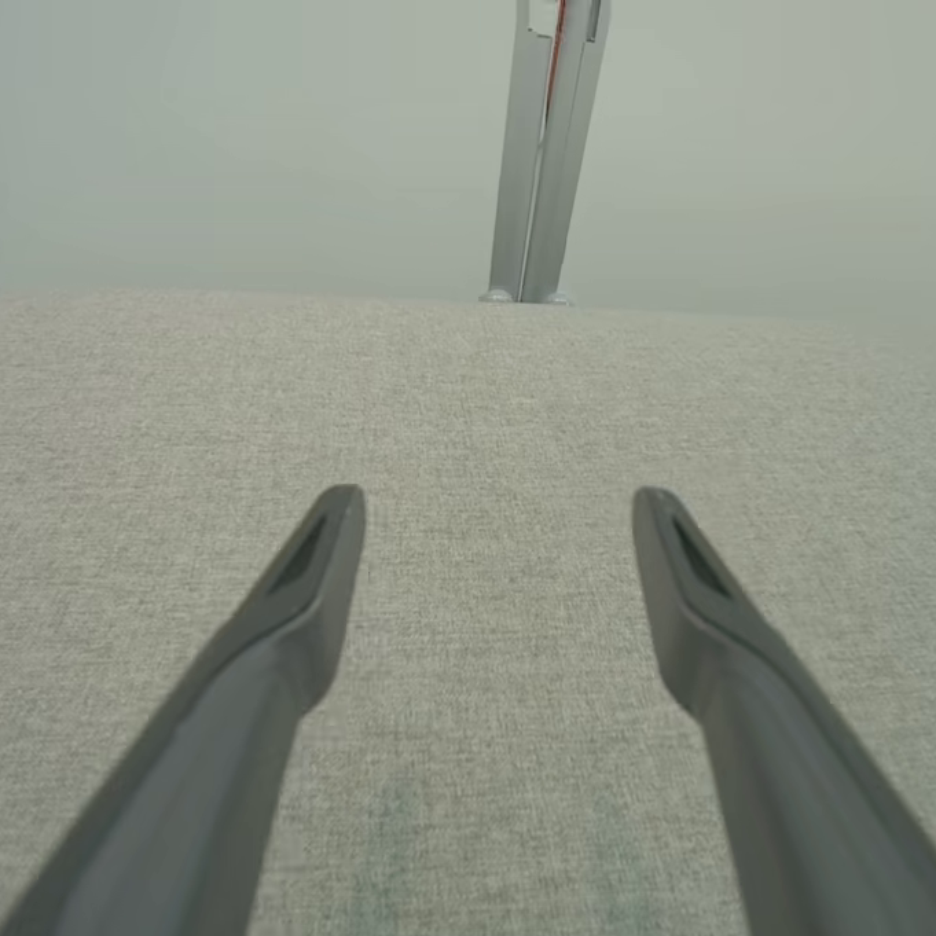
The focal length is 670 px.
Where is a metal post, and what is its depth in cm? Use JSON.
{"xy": [549, 153], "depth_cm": 60.3}
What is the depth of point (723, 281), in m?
0.69
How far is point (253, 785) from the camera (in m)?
0.07
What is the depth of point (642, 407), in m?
0.28
